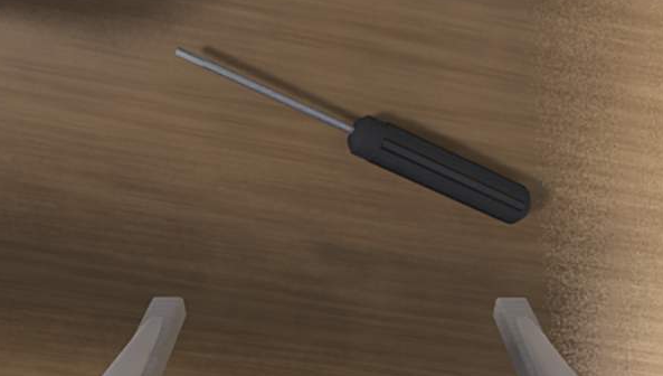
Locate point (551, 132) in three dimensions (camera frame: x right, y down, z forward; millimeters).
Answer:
(85, -22, 181)

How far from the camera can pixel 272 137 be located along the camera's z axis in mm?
183

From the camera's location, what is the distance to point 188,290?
21.9 cm

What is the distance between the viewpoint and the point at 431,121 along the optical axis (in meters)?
0.18

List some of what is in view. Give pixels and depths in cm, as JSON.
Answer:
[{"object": "screwdriver", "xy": [407, 154], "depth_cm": 16.8}]

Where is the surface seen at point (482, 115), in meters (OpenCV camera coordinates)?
(0.057, -0.028, 0.178)

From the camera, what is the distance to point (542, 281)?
21.5cm

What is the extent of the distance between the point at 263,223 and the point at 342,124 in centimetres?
5.9

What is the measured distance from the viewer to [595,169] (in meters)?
0.19

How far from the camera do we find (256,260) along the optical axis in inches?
8.30

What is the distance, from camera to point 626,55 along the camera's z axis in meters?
0.17

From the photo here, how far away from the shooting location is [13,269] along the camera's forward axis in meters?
0.21
